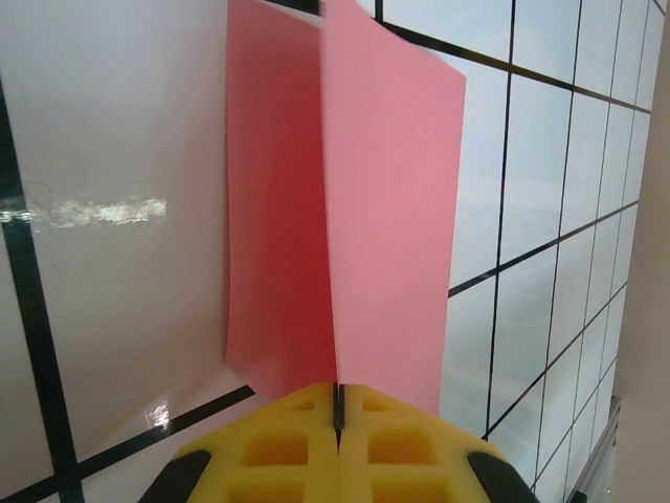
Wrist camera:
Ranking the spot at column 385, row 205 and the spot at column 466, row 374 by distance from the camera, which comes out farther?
the spot at column 466, row 374

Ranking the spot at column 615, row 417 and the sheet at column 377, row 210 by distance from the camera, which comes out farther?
the spot at column 615, row 417

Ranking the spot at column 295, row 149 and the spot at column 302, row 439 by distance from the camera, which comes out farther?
the spot at column 295, row 149

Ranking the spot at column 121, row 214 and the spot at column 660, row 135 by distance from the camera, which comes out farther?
the spot at column 660, row 135

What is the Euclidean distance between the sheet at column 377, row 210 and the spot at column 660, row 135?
0.576m

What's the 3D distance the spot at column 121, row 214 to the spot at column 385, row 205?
0.084m

